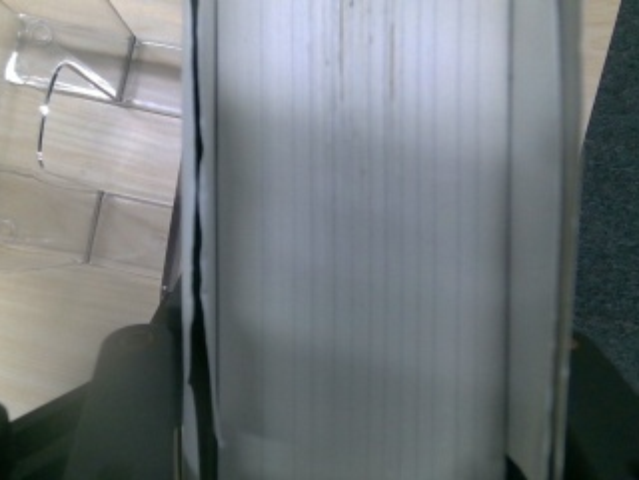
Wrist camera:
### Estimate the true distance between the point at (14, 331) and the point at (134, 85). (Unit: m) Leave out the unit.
0.173

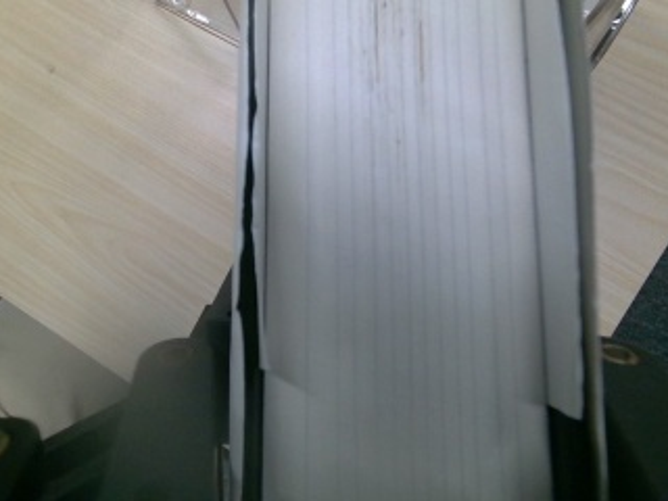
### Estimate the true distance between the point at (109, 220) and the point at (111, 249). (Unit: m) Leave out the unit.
0.019

